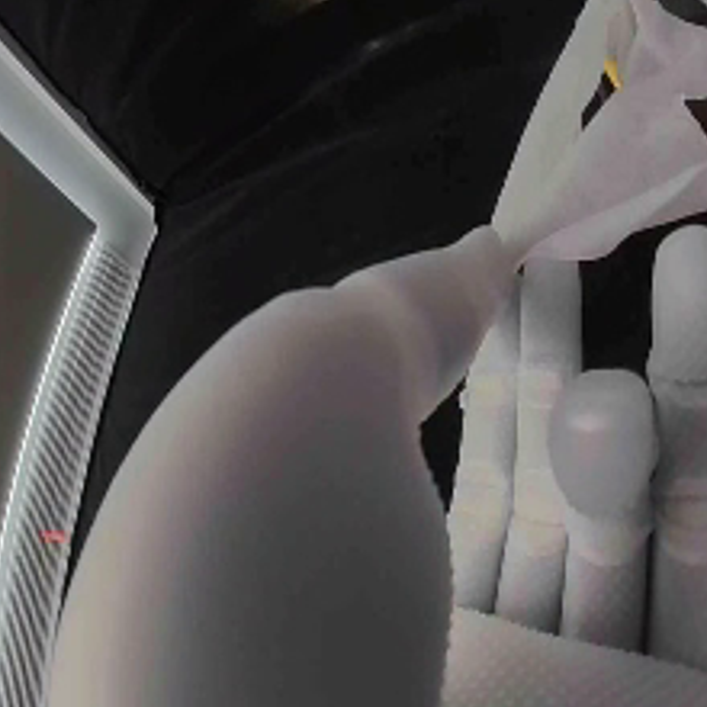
1. Which has the larger distance to the camera, the surface at 43,310 or the surface at 133,255?
a) the surface at 133,255
b) the surface at 43,310
a
2. How far away does the surface at 81,425 sit from the point where this was shot?
a) 39.9 centimeters
b) 61.5 centimeters
c) 94.8 centimeters
c
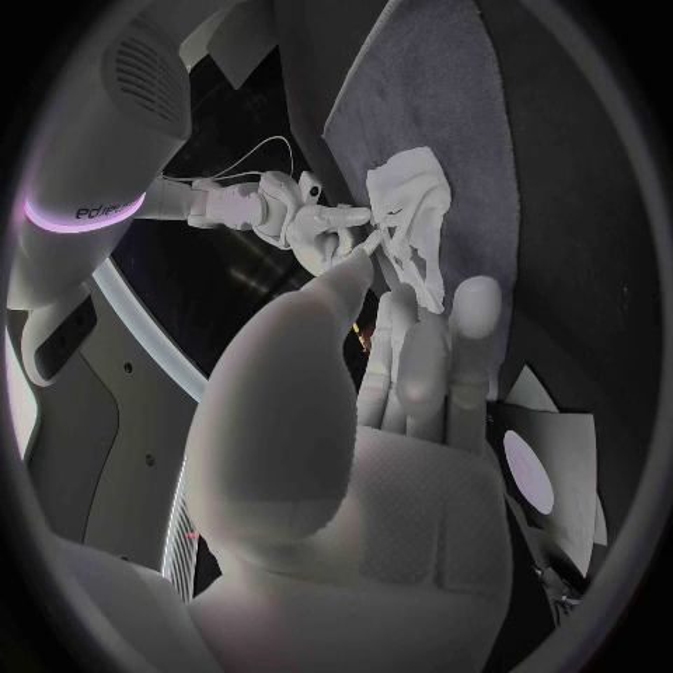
3. Which has the larger distance to the camera, the surface at 473,198 or the surface at 404,201?
a) the surface at 404,201
b) the surface at 473,198
a
4. How far away does the surface at 318,229 sit from the point where this was shot?
a) 25.8 centimeters
b) 13.7 centimeters
a
